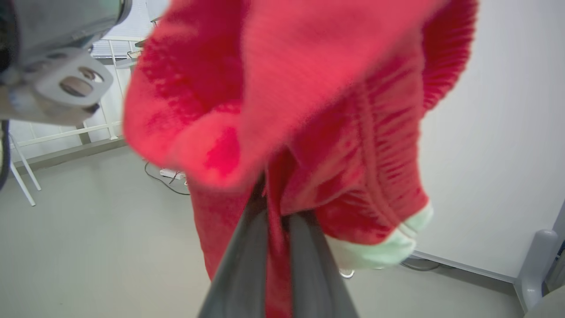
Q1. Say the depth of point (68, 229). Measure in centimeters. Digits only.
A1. 103.5

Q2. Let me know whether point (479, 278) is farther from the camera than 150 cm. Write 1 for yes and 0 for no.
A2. 0

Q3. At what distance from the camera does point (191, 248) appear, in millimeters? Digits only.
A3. 853

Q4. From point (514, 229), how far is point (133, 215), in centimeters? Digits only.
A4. 148.3

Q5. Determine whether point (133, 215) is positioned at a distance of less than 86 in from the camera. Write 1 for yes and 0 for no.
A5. 1

